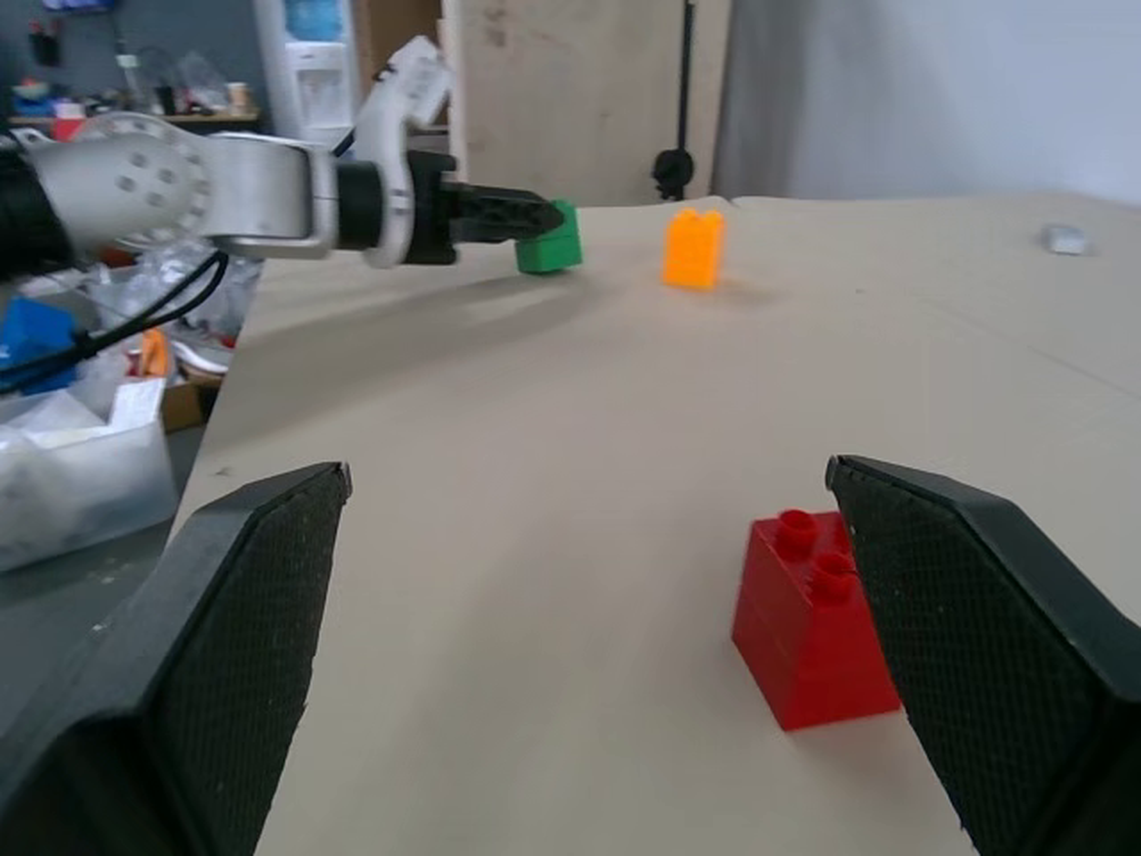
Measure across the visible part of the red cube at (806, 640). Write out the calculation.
Actual span ≈ 5.0 cm
Opposite edges: (769, 518), (832, 722)
Apparent span = sqrt((832 - 769)^2 + (722 - 518)^2) = 214 px
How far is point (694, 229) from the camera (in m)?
0.43
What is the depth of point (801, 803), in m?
0.15
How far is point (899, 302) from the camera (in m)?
0.43
